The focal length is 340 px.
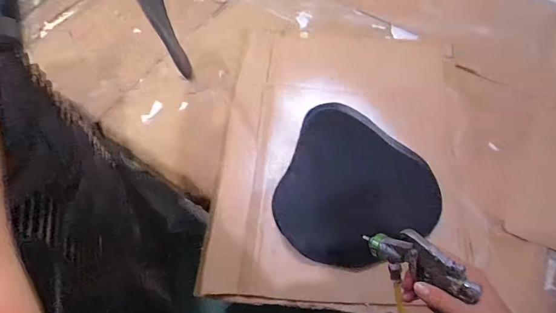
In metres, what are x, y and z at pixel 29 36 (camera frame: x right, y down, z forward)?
(-0.745, -0.361, 1.016)

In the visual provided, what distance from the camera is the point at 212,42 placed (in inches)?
38.77

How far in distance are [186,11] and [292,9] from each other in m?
0.328

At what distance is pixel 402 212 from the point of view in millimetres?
749

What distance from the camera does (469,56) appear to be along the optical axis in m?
1.182

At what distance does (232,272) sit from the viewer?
689 mm

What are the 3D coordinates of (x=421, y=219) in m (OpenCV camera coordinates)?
(0.312, 0.136, 0.734)

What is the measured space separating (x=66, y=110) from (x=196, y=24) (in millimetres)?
472

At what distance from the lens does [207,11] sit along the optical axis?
1.055 meters

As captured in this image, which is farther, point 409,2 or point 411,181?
point 409,2

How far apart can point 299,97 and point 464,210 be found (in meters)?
0.481

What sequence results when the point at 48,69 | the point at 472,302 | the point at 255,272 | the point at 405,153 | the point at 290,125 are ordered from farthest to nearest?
the point at 48,69, the point at 290,125, the point at 405,153, the point at 255,272, the point at 472,302

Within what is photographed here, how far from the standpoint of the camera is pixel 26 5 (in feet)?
3.427

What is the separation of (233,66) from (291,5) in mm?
316

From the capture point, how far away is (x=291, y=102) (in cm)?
90.3

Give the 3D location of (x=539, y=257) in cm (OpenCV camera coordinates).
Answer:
(53.8, 20.8, 69.7)

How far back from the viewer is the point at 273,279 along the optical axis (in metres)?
0.694

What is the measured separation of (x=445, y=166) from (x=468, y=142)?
3.33 inches

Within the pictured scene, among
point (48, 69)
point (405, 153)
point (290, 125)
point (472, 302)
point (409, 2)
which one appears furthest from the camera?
point (409, 2)

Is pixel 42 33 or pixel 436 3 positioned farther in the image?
pixel 436 3

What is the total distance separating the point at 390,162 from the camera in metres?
0.774

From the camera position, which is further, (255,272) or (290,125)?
(290,125)

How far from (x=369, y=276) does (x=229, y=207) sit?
1.045 ft
